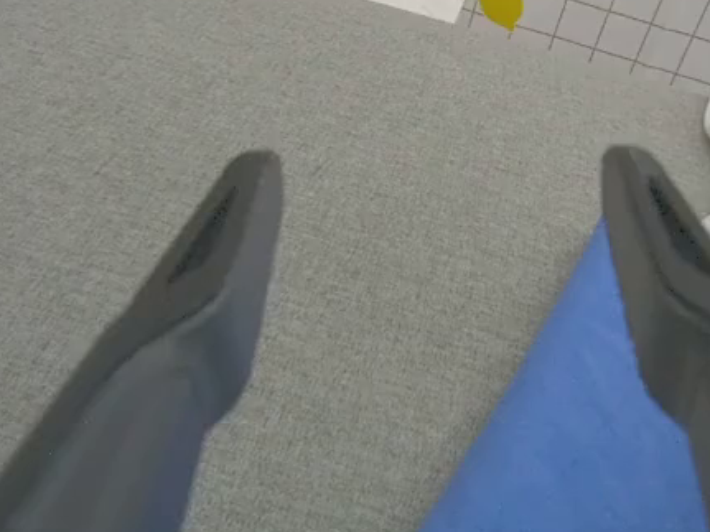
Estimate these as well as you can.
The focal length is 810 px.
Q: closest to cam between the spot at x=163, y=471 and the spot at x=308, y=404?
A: spot at x=163, y=471
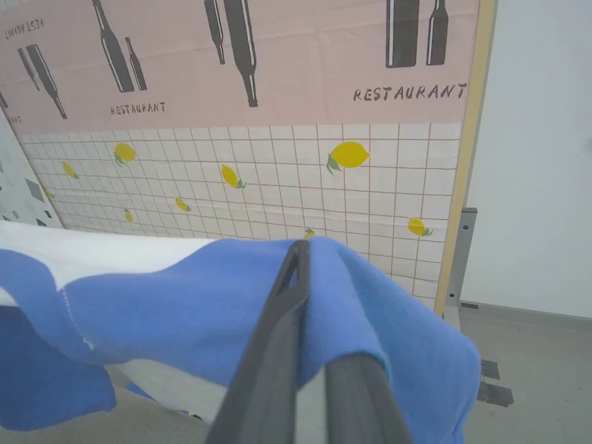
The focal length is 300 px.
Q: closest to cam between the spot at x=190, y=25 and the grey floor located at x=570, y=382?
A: spot at x=190, y=25
